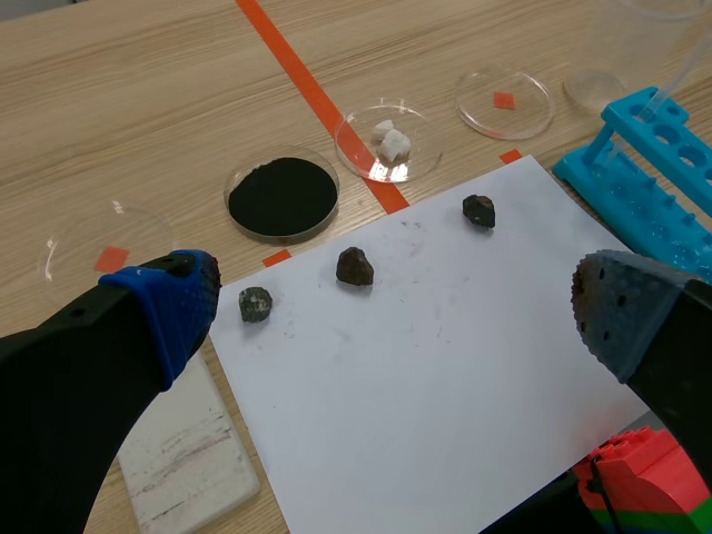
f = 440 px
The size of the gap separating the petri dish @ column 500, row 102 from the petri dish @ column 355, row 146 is 32 mm.
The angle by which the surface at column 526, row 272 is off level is 0°.
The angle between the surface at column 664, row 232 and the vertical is 88°.
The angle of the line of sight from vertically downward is 30°.
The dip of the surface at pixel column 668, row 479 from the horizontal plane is 39°.
